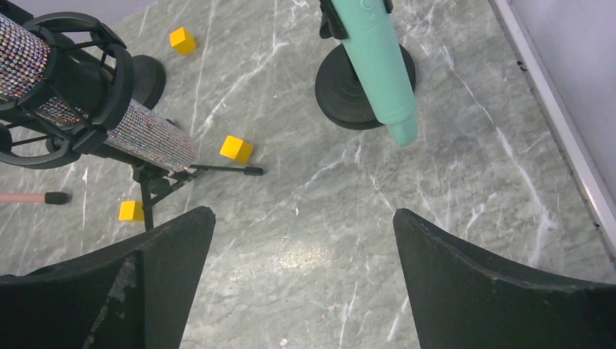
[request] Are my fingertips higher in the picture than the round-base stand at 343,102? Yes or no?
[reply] No
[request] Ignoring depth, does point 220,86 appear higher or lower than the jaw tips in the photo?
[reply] Higher
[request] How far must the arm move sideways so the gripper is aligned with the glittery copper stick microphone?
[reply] Left: 132mm
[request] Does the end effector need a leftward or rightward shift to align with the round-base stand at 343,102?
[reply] Right
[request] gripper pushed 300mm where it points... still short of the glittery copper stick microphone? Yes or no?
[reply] No
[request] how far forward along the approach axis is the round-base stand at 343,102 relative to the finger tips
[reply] 207mm
